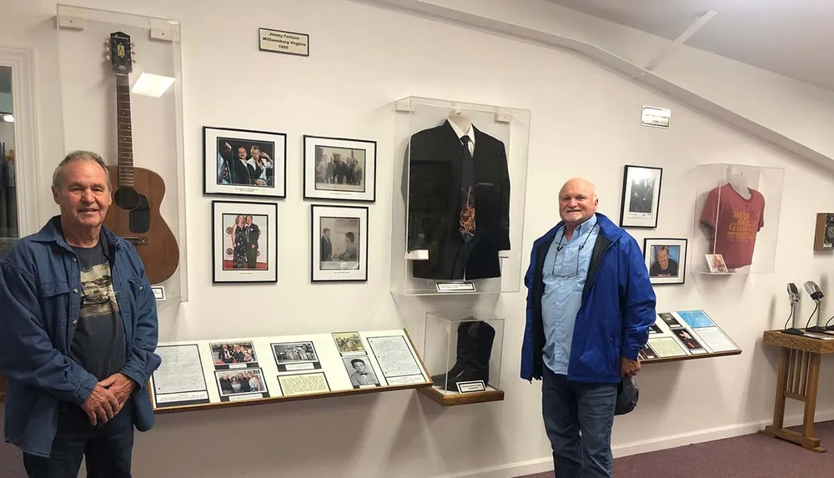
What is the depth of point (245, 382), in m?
2.303
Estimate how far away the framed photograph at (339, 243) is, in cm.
268.4
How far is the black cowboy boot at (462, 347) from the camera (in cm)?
286.1
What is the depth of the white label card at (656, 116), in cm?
345.1
